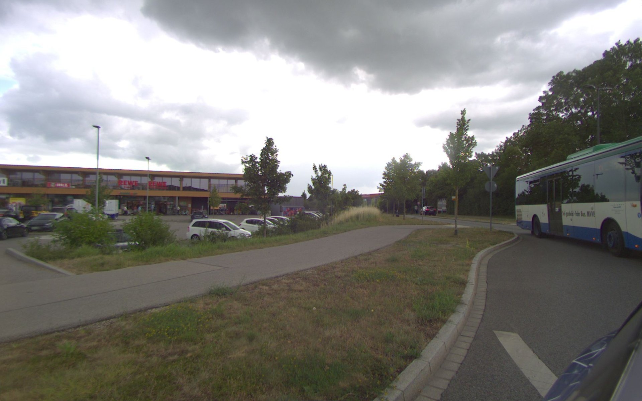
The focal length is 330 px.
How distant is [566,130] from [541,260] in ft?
99.7

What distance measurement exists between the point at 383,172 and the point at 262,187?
872 inches

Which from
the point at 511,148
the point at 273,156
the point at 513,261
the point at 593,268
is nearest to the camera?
the point at 593,268

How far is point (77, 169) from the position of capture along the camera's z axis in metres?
59.8

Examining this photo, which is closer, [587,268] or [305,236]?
[587,268]

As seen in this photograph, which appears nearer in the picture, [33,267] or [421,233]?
[33,267]

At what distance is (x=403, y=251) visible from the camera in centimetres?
914

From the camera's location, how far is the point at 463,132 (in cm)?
1392

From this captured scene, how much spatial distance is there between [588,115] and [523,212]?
26.1 meters

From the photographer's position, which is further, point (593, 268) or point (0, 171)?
point (0, 171)

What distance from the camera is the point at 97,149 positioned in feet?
88.0

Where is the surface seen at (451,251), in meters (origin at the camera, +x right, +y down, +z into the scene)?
(3.71, 1.47, 9.15)

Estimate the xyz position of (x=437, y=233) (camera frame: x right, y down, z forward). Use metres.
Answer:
(5.68, 1.64, 15.56)

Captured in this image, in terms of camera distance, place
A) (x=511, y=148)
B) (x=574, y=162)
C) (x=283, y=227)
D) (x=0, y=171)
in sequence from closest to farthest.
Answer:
(x=574, y=162), (x=283, y=227), (x=511, y=148), (x=0, y=171)

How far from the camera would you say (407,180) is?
3067 centimetres

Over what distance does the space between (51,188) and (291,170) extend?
54.0 m

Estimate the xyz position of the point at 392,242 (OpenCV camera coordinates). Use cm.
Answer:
(264, 153, 1162)

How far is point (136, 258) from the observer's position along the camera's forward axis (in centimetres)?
773

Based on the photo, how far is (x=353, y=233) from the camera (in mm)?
14807

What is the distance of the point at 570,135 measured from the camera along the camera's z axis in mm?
29956

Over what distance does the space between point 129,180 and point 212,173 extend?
585 inches

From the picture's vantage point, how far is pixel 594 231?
10233mm

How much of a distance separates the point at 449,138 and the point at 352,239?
6008 millimetres
